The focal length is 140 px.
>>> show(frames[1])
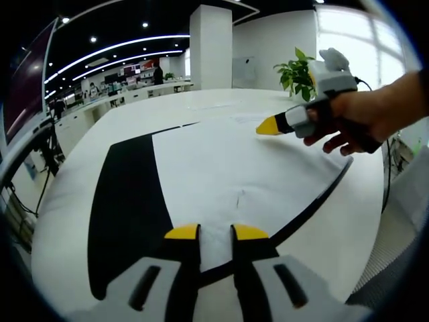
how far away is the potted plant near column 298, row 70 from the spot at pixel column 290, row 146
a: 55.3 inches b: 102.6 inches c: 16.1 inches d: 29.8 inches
d: 29.8 inches
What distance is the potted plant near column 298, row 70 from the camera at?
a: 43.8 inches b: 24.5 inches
b: 24.5 inches
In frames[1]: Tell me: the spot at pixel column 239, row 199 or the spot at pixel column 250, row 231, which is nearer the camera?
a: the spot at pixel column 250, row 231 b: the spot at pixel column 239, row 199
a: the spot at pixel column 250, row 231
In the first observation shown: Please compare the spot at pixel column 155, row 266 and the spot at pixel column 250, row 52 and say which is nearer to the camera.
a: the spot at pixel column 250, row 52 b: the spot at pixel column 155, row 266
b: the spot at pixel column 155, row 266
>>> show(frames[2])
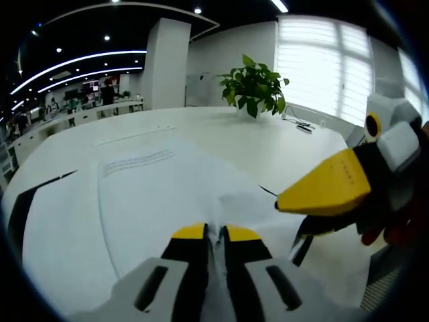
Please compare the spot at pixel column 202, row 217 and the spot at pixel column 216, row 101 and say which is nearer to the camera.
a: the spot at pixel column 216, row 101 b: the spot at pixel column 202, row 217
b: the spot at pixel column 202, row 217
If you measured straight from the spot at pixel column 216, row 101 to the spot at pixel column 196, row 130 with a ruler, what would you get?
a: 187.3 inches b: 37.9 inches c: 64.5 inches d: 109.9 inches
d: 109.9 inches
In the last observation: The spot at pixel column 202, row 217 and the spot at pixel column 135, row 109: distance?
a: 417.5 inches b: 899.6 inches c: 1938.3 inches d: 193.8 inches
d: 193.8 inches
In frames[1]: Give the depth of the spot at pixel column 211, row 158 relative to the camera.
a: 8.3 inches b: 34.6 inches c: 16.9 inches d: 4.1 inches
a: 8.3 inches
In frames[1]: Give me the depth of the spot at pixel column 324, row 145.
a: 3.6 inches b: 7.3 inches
b: 7.3 inches
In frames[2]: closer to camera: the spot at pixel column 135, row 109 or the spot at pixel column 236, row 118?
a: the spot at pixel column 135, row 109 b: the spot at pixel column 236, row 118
b: the spot at pixel column 236, row 118
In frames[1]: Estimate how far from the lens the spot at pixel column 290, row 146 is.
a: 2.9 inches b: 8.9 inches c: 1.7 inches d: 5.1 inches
b: 8.9 inches
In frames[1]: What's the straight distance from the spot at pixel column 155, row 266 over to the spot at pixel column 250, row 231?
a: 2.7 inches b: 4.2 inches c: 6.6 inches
a: 2.7 inches
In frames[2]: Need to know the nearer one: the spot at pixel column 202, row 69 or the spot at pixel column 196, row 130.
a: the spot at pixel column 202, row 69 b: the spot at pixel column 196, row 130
b: the spot at pixel column 196, row 130
